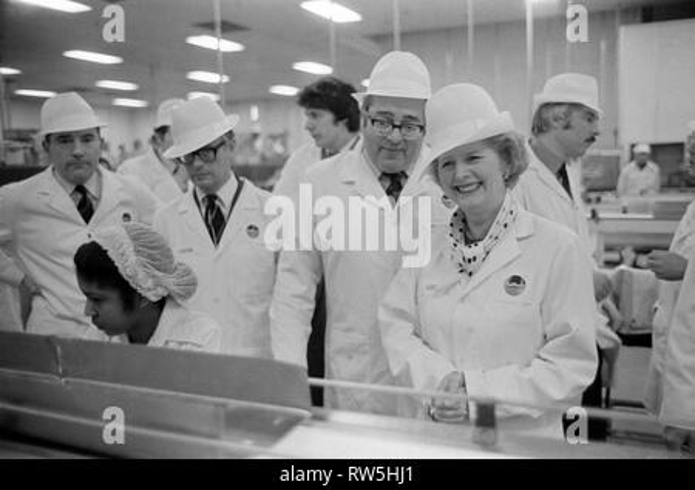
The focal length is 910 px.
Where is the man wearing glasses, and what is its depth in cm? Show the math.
Location: (366, 265)
Edges: (326, 404), (400, 51)
Size in the image = √((400 - 326)² + (404 - 51)²) = 361 px
Real size ≈ 93.3 cm
Distance from the camera = focal length × real size / size in the image = 910 × 93.3 / 361 = 235.2 cm
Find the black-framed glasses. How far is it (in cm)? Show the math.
Location: (389, 127)
Edges: (369, 122), (423, 132)
Size in the image = √((423 - 369)² + (132 - 122)²) = 55 px
Real size ≈ 13.5 cm
Distance from the camera = focal length × real size / size in the image = 910 × 13.5 / 55 = 223.4 cm
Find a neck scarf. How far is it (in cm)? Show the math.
Location: (482, 248)
Edges: (453, 260), (516, 203)
Size in the image = √((516 - 453)² + (260 - 203)²) = 85 px
Real size ≈ 19.2 cm
Distance from the camera = focal length × real size / size in the image = 910 × 19.2 / 85 = 205.6 cm
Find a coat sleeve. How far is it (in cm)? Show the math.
Location: (558, 345)
Edges: (515, 413), (589, 263)
Size in the image = √((589 - 515)² + (413 - 263)²) = 167 px
Real size ≈ 35.9 cm
Distance from the camera = focal length × real size / size in the image = 910 × 35.9 / 167 = 195.6 cm
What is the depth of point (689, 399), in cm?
221.8
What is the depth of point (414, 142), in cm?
228.2
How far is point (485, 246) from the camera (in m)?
2.042
